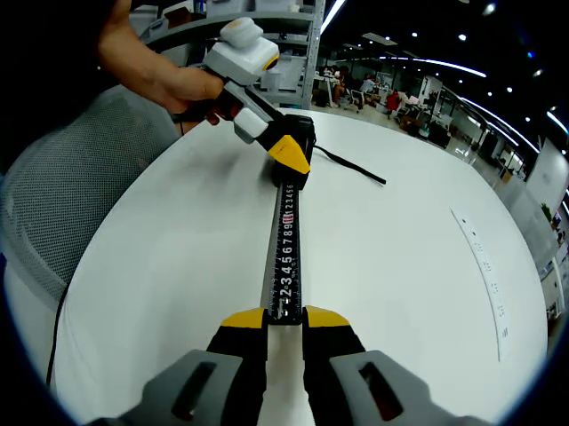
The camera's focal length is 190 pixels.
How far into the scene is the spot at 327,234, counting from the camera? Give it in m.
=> 0.201 metres.
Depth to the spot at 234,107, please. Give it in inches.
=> 7.0 inches.
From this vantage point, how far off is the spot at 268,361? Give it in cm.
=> 11.0 centimetres.
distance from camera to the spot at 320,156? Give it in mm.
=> 325 millimetres.
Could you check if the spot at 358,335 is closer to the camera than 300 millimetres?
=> Yep.
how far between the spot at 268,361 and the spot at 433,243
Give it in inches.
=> 9.8 inches.
